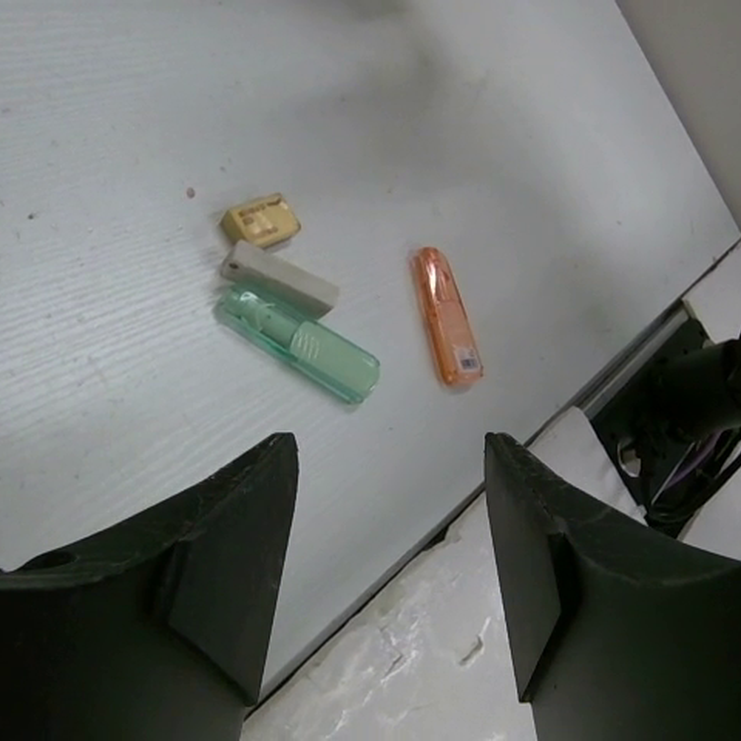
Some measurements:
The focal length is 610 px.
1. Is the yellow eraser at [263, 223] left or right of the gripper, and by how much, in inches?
Roughly 2.6in to the left for the yellow eraser at [263, 223].
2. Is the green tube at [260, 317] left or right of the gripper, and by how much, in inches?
Roughly 2.5in to the left for the green tube at [260, 317].
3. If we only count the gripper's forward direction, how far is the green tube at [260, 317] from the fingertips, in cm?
Looks like 11.9cm.
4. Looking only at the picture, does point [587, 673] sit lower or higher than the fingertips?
Point [587, 673] is lower in the picture.
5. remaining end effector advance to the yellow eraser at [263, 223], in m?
Close to 0.164m.
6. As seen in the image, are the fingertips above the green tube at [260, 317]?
No.
